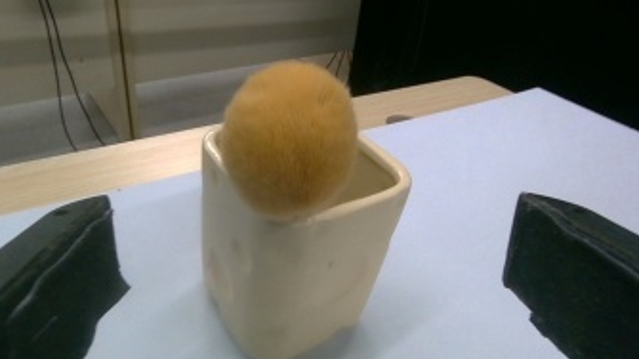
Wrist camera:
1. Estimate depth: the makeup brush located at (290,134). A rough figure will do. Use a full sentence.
In this image, the depth of the makeup brush located at (290,134) is roughly 0.10 m.
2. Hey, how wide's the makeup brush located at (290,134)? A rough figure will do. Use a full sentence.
The width across the makeup brush located at (290,134) works out to 0.04 m.
